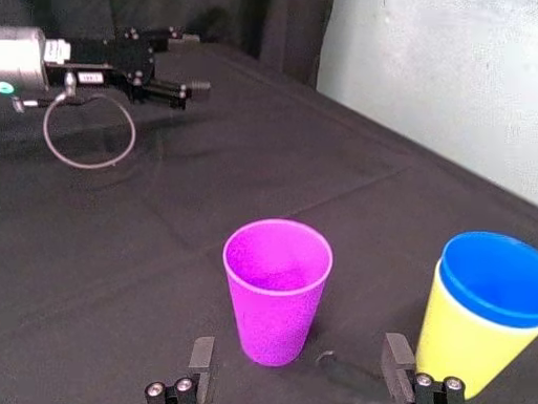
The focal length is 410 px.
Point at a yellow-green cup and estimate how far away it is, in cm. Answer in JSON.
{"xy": [461, 347], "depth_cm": 22.6}
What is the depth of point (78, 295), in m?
0.316
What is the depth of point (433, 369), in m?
0.254
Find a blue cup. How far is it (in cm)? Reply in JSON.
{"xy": [501, 277], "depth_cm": 25.0}
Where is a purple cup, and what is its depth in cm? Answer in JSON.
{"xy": [276, 303], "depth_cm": 22.2}
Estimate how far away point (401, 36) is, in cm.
82.5
